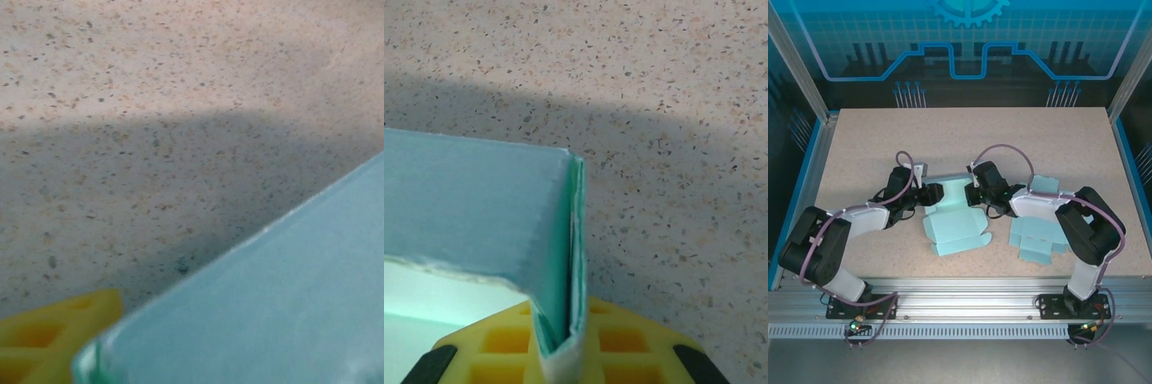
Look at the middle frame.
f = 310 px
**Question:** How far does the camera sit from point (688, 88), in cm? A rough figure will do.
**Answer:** 17 centimetres

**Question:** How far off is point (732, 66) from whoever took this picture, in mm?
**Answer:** 169 millimetres

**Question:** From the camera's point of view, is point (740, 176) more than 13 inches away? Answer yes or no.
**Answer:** no

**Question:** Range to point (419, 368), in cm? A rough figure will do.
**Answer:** 5 centimetres

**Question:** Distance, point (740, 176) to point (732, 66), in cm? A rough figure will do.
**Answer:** 6 centimetres

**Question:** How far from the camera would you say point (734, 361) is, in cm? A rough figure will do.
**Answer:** 13 centimetres

